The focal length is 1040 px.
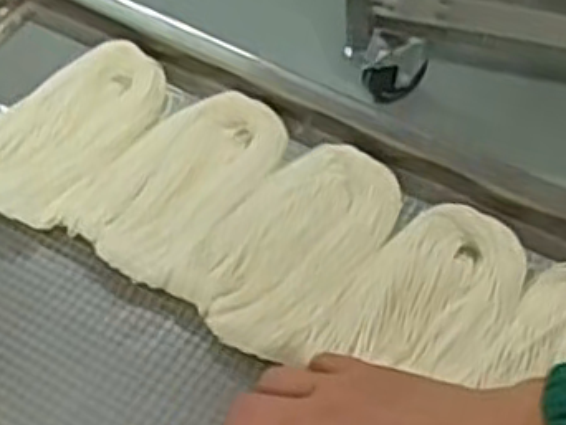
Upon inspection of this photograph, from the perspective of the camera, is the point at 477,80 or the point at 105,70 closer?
the point at 105,70

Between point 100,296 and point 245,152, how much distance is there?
12.6 centimetres

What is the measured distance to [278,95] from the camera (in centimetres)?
64.9

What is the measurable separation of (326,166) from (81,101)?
15.8 cm

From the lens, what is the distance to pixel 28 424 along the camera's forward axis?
54.2cm

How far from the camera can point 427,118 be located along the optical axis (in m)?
1.60

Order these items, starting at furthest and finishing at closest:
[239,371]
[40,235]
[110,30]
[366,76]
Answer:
1. [366,76]
2. [110,30]
3. [40,235]
4. [239,371]

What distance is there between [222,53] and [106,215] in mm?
134

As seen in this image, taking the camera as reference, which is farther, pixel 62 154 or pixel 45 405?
pixel 62 154

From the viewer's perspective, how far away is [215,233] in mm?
585

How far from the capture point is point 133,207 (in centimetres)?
60.2

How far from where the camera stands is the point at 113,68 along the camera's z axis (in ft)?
2.19

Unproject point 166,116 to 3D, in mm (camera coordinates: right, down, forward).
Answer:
(-74, -60, 659)

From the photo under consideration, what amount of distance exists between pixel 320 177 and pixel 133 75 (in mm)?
144

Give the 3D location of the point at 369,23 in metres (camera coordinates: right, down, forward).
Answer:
(0.119, -0.258, 1.428)

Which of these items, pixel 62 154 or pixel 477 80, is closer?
pixel 62 154

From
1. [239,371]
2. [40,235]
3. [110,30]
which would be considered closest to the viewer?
[239,371]

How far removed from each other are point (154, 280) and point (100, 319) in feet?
0.12

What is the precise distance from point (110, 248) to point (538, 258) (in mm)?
245

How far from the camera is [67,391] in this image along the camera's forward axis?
553 mm

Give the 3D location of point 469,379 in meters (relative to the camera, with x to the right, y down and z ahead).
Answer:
(0.096, 0.086, 0.532)

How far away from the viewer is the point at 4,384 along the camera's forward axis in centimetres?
55.7

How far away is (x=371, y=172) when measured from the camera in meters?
0.62
